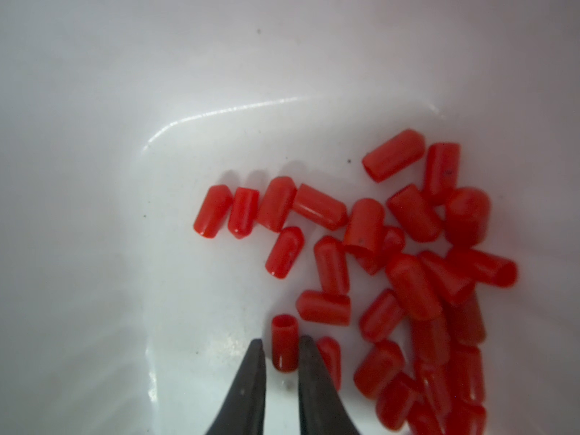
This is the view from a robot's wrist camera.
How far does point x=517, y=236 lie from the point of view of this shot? 7.3 cm
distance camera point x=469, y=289 7.7 cm
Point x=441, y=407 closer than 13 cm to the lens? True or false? true
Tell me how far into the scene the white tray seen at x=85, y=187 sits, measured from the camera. 8.9 cm
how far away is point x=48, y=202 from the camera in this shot 7.8 cm
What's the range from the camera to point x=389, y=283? 9.0 cm
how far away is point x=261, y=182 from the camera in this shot 9.6 cm
